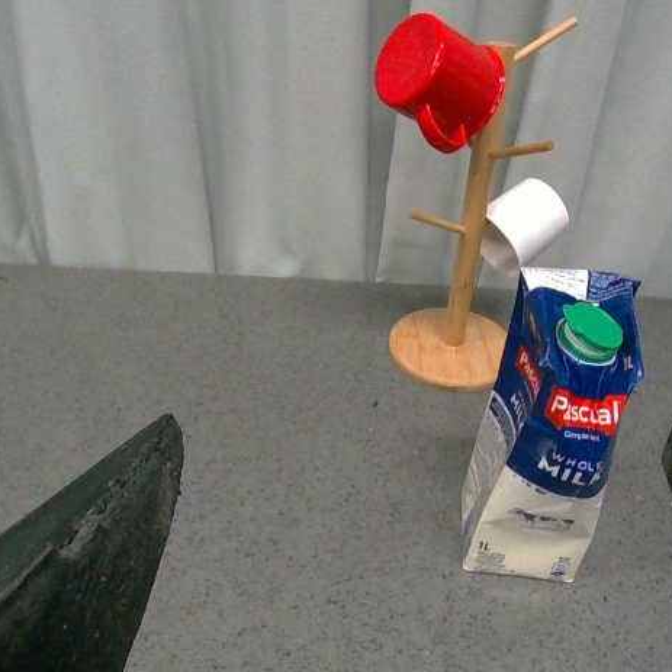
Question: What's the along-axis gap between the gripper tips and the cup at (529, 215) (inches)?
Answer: 16.3

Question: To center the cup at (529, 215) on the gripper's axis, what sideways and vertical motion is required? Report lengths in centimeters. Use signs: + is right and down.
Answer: (+13.5, +9.9)

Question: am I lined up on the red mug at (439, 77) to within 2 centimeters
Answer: No.

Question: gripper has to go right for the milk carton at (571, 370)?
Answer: Yes.

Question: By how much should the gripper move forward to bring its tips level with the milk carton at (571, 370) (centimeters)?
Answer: 16.3

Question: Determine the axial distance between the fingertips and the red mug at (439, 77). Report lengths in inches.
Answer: 13.4

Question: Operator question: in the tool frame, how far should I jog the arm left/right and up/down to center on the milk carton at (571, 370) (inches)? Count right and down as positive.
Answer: (+3.7, +3.7)

